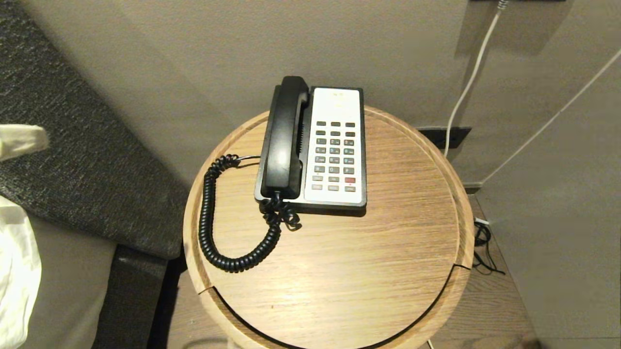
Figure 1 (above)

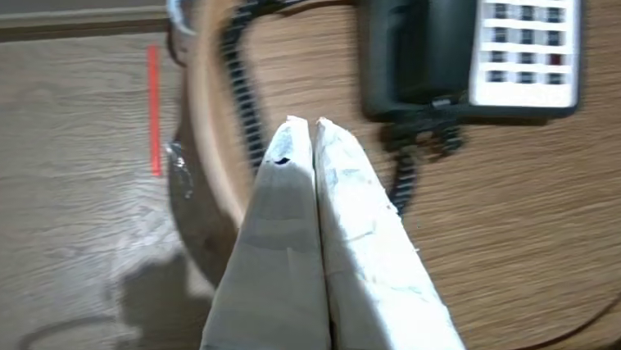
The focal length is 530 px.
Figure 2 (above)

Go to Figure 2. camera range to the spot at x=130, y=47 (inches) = 35.1
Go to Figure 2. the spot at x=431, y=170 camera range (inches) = 14.5
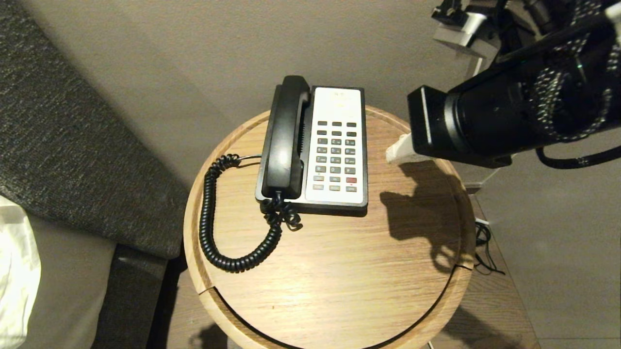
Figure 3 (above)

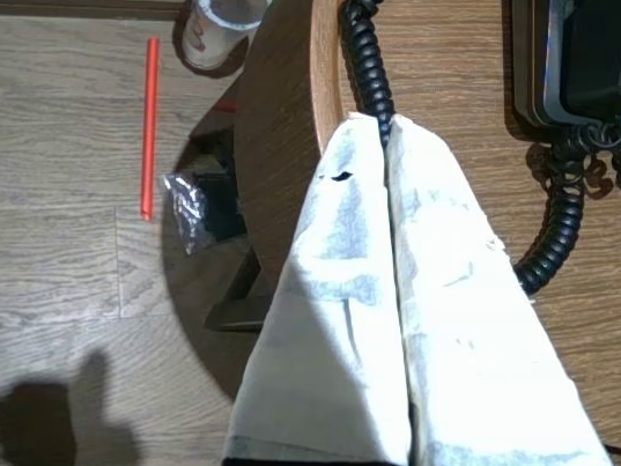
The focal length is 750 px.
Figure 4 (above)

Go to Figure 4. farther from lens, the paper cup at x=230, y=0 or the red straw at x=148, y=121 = red straw
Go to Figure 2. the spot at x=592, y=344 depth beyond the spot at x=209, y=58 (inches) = 2.5
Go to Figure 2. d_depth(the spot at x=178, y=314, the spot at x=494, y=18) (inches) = 20.6
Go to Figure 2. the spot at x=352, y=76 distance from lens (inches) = 13.9
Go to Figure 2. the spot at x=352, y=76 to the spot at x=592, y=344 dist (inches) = 9.8
